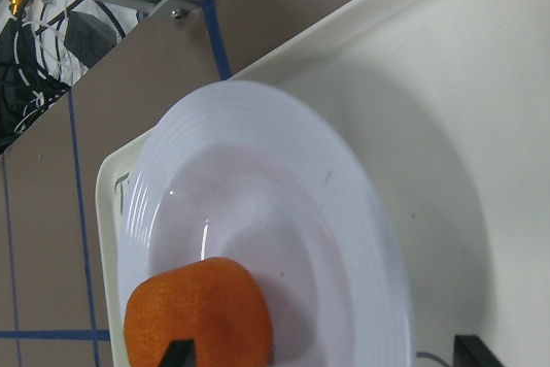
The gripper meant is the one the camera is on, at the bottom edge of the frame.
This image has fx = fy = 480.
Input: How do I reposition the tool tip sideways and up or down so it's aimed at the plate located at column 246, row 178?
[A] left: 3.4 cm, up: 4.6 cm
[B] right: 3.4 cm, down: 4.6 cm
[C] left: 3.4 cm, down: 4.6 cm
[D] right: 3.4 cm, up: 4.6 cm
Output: A
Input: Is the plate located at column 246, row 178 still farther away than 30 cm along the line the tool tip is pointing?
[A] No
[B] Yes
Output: A
